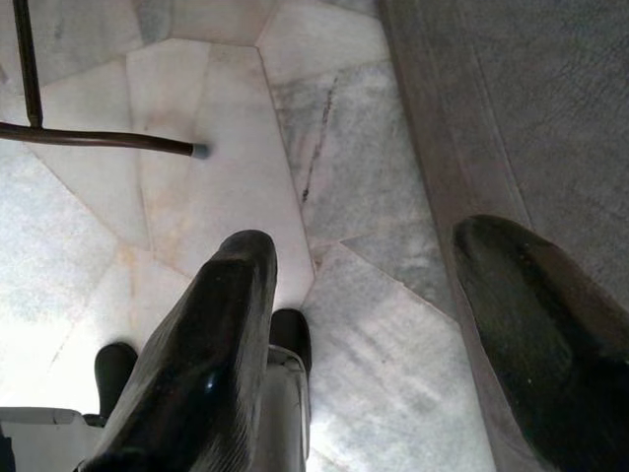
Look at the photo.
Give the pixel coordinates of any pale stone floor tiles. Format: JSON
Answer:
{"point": [217, 128]}
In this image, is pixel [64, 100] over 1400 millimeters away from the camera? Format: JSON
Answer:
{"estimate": false}
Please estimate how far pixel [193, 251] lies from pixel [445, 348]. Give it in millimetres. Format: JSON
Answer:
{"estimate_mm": 443}
